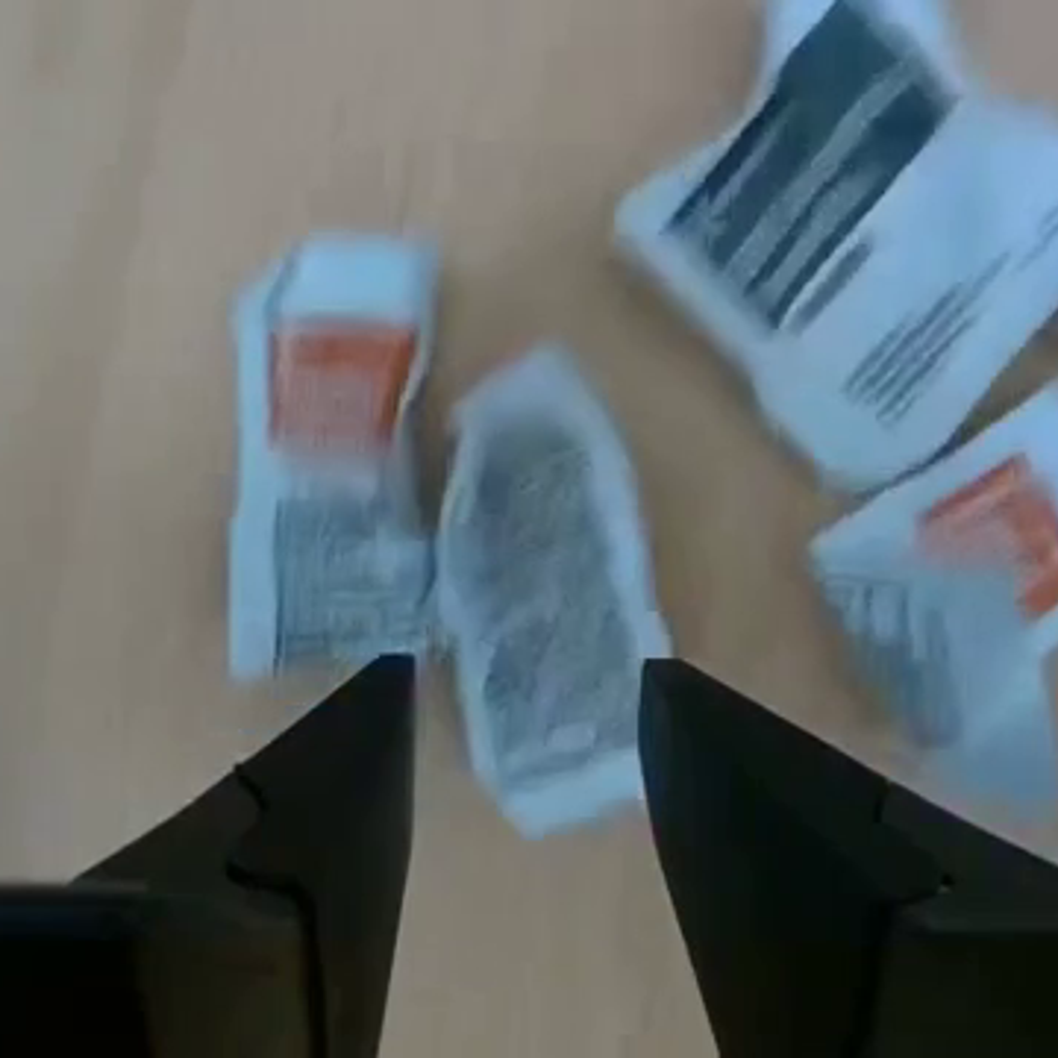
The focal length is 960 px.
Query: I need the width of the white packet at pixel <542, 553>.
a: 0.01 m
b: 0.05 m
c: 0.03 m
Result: c
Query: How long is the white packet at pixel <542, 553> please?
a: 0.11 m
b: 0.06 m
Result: b
